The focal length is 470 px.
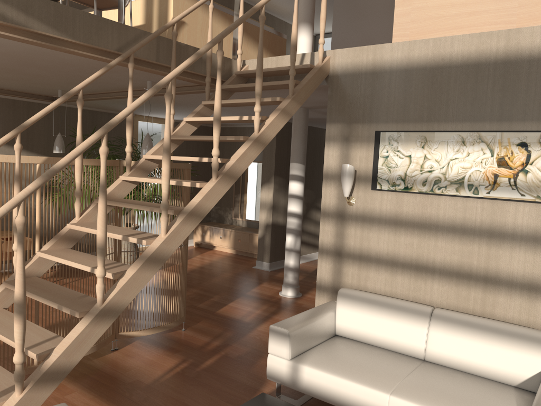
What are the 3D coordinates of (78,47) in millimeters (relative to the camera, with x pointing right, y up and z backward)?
(-1403, 1136, -3422)

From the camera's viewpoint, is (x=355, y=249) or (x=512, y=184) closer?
(x=512, y=184)

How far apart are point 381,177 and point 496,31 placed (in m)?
1.33

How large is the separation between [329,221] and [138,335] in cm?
197

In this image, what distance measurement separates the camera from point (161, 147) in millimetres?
3882

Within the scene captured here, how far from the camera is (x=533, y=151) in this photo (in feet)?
10.5

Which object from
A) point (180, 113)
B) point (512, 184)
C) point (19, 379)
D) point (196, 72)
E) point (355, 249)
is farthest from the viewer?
point (180, 113)

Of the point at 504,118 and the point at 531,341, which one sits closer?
the point at 531,341

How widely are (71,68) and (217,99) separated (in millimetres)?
2145

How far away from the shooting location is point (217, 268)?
24.2ft

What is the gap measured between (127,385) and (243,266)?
4.28m

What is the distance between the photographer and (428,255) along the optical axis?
3.66 m

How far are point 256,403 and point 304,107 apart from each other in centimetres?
392

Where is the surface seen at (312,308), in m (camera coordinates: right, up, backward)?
(0.32, -0.82, -3.62)

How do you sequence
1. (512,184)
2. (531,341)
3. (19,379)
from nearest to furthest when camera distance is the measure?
(19,379)
(531,341)
(512,184)

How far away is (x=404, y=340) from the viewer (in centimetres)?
327

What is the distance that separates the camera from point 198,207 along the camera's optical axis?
118 inches

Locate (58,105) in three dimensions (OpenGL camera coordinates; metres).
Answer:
(-1.43, 0.66, -3.16)

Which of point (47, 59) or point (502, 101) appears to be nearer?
point (502, 101)

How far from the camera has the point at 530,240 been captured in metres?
3.23

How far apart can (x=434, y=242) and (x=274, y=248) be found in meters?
4.09

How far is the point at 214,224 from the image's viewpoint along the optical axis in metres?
9.08

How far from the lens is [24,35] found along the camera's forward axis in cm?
311
